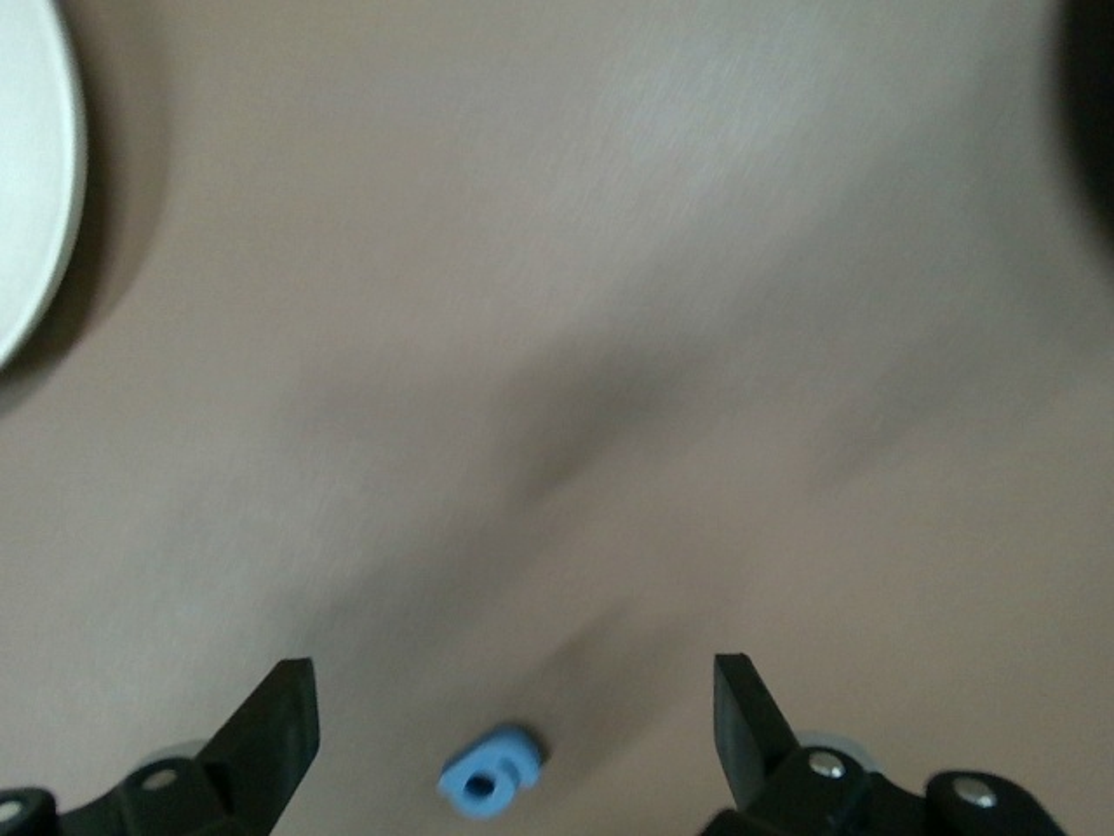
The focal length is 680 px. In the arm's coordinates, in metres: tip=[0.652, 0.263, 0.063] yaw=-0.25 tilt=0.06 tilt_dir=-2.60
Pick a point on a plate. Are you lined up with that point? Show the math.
Plate: pixel (40, 87)
Going straight down, the gripper lands at: (535, 566)
Gap right in the picture ≈ -0.138 m
Gap up in the picture ≈ 0.151 m
Picture right, in the arm's axes = (cos(yaw), sin(yaw)) = (cos(-0.25), sin(-0.25)) = (0.969, -0.247)
Picture up, in the arm's axes = (-sin(yaw), cos(yaw)) = (0.247, 0.969)
Move = gap right · picture right + gap up · picture up = -0.138 · (0.969, -0.247) + 0.151 · (0.247, 0.969) = (-0.096, 0.180) m
Target = tip + move = (0.652, 0.263) + (-0.096, 0.180) = (0.556, 0.443) m
Length of the move = √((-0.096)² + 0.180²) = 0.204 m
Lined up (within 0.02 m)? 0.204 ≥ 0.02, so no
